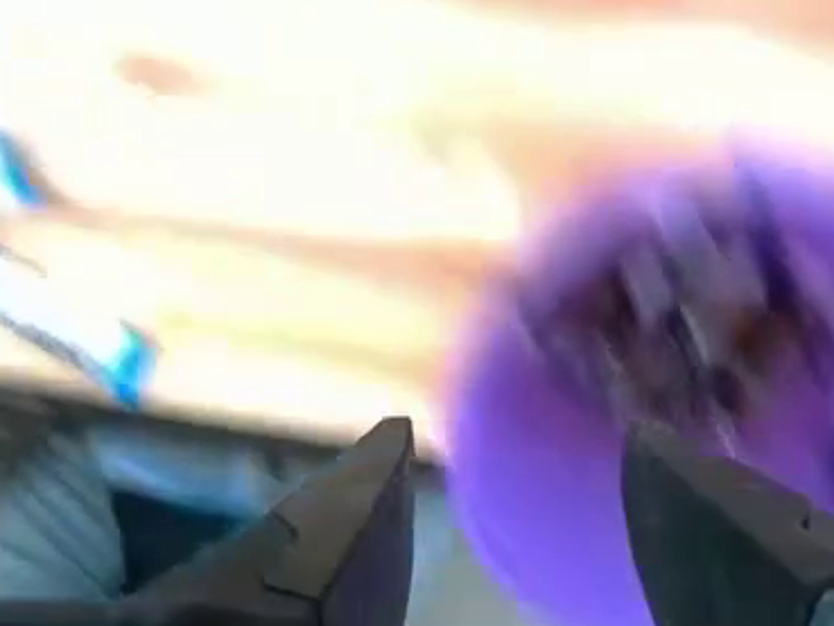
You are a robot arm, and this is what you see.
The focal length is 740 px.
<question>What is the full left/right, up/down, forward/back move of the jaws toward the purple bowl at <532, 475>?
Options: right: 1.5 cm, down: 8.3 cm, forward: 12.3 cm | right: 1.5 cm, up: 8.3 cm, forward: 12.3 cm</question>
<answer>right: 1.5 cm, down: 8.3 cm, forward: 12.3 cm</answer>
